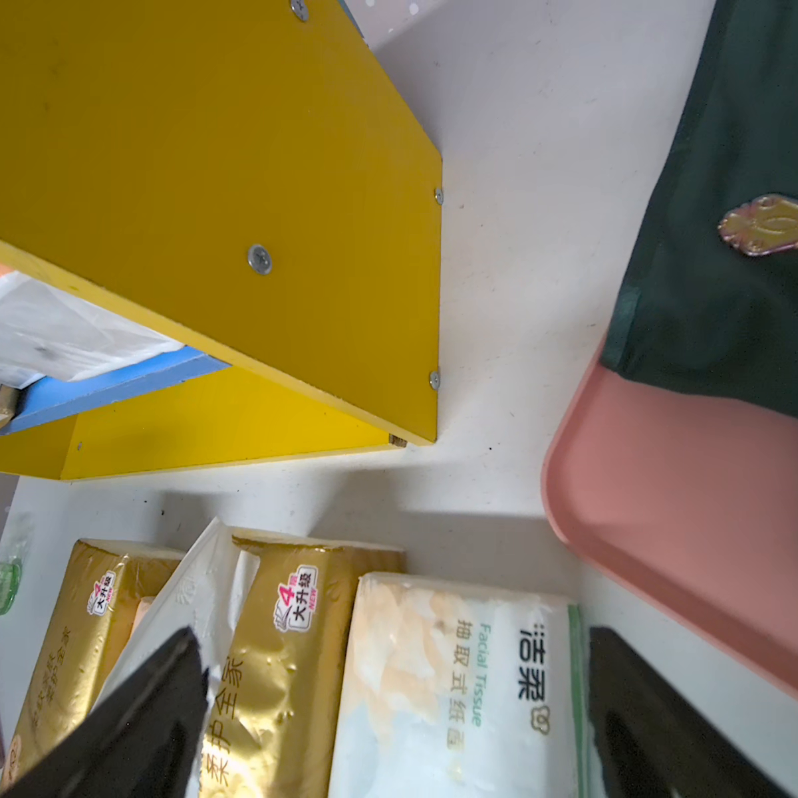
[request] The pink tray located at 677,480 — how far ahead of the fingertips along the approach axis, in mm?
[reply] 89 mm
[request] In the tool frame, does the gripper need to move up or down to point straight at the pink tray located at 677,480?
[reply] down
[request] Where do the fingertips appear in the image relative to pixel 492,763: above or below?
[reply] above
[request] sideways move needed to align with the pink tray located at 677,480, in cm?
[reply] 11.8 cm right
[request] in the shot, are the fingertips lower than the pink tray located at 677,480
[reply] yes
